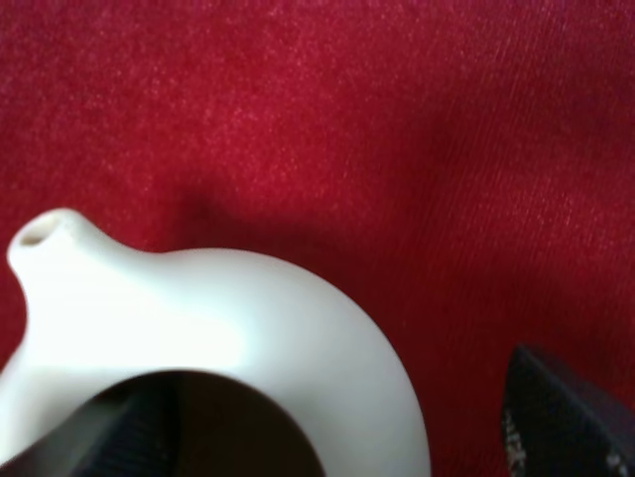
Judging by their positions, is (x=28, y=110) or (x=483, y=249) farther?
(x=483, y=249)

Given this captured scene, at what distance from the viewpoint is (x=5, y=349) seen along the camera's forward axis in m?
0.144

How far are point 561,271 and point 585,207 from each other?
25 mm

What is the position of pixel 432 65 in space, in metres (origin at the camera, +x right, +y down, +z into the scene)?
(0.035, -0.057, 0.193)

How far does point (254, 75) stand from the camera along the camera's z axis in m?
0.174

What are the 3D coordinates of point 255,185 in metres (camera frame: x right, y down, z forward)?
(-0.019, -0.016, 0.169)

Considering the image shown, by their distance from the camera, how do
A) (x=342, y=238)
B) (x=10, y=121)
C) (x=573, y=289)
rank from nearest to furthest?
(x=10, y=121) < (x=342, y=238) < (x=573, y=289)

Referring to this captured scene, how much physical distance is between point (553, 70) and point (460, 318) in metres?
0.093

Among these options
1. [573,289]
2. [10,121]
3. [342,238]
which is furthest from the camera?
[573,289]

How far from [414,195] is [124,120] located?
8.6 centimetres

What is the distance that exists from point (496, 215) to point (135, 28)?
120 mm

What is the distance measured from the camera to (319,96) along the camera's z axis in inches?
7.08

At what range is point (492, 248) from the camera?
18.9cm

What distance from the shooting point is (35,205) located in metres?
0.150

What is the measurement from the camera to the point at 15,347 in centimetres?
14.4

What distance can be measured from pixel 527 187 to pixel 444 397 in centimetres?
7.3

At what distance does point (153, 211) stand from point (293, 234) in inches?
1.51

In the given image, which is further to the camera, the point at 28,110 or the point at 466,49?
the point at 466,49

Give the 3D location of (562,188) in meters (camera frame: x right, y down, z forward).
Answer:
(0.079, -0.018, 0.200)

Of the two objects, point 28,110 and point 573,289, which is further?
point 573,289

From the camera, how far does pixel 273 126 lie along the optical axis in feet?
0.571

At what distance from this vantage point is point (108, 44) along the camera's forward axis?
163 mm

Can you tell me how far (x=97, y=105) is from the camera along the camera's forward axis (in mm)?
159
